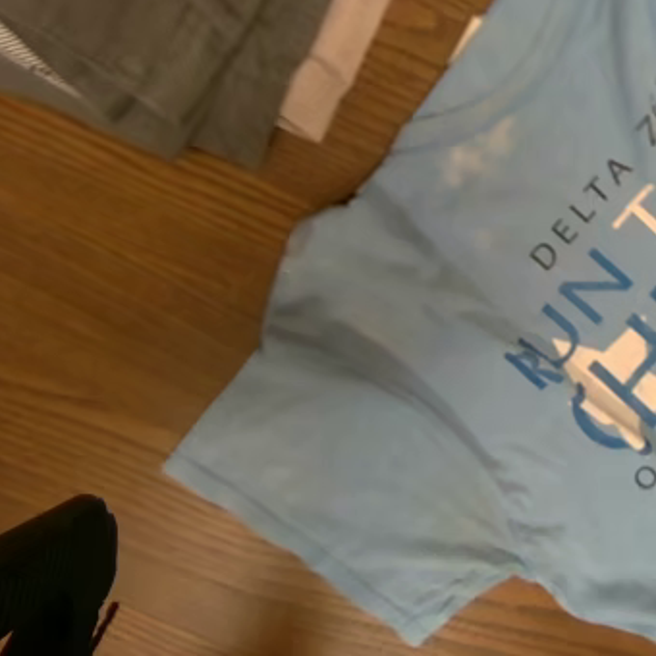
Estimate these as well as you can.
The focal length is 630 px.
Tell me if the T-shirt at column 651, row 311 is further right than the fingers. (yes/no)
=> Yes
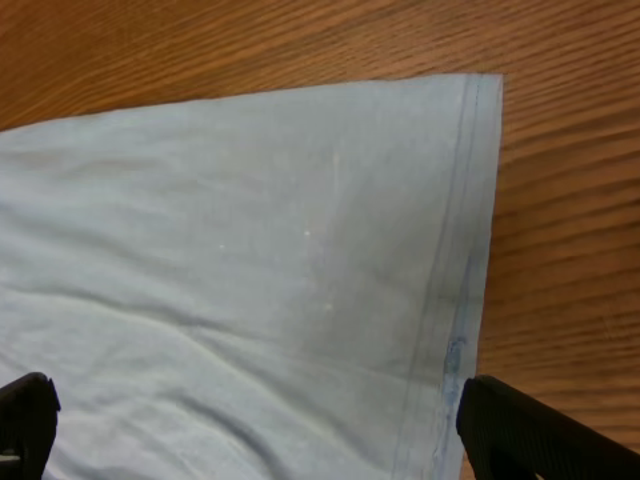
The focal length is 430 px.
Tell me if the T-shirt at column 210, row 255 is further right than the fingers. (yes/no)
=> No
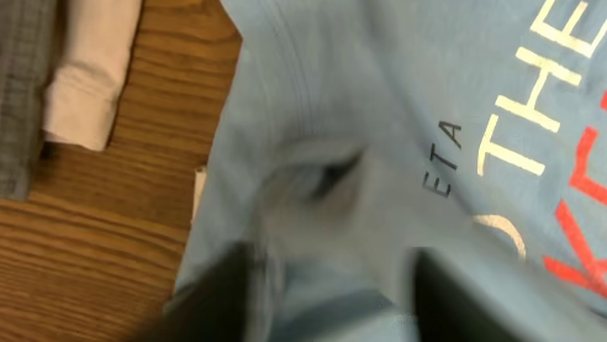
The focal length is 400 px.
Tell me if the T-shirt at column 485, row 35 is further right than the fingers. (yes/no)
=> Yes
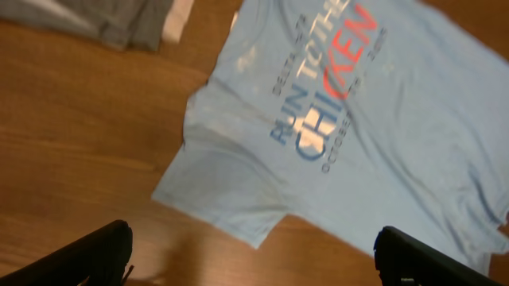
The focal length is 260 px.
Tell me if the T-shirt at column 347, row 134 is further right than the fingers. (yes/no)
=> Yes
